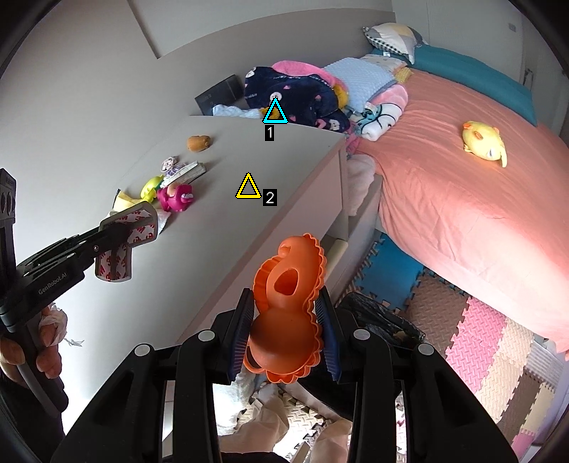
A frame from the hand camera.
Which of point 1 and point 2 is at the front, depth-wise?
Of point 2 and point 1, the one nearer the lens is point 2.

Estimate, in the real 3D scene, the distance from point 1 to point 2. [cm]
The vector from point 1 to point 2 has a length of 33.7 centimetres.

